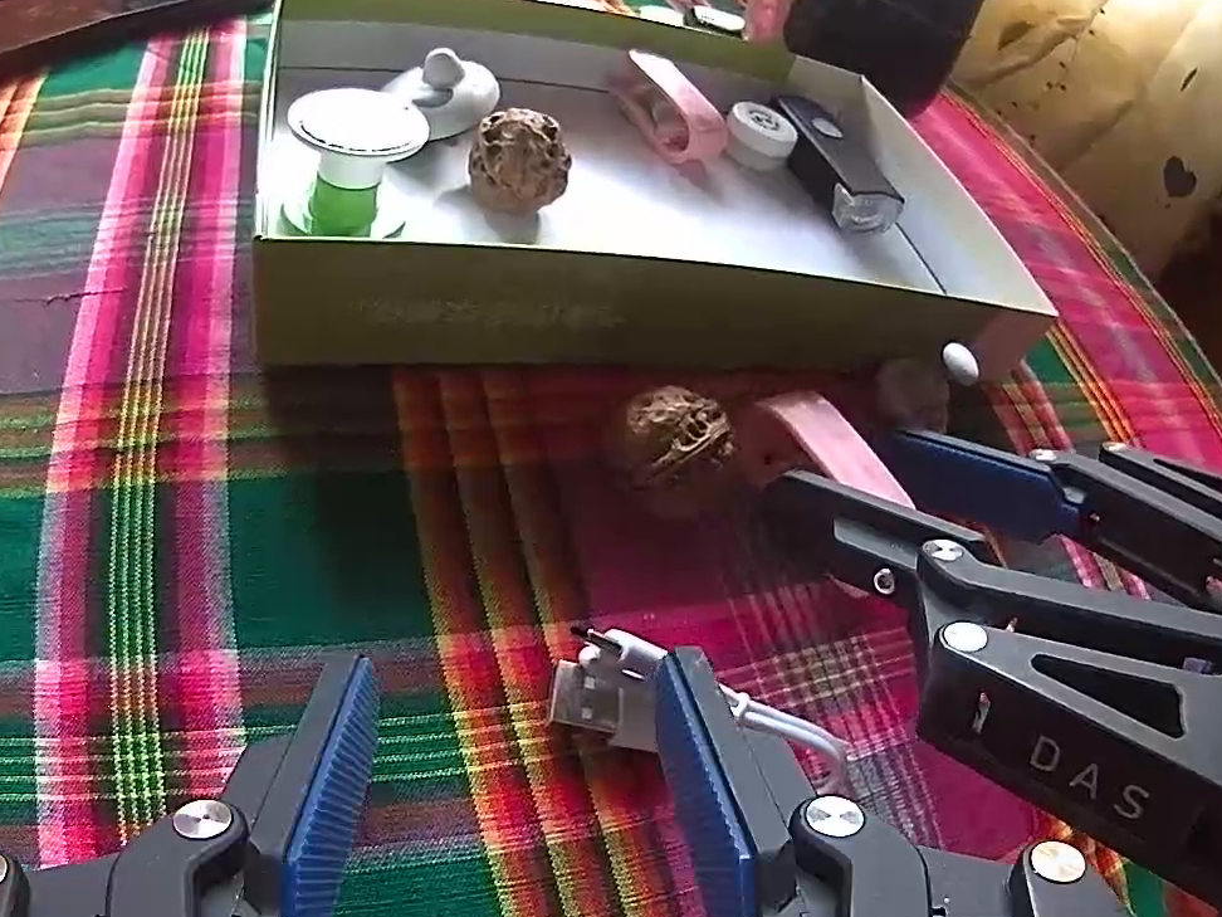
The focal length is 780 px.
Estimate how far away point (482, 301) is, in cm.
16.0
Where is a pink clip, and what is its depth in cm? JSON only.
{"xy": [677, 118], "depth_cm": 24.5}
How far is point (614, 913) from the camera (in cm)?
11.8
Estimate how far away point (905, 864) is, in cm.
6.6
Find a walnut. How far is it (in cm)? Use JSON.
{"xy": [516, 152], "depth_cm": 19.5}
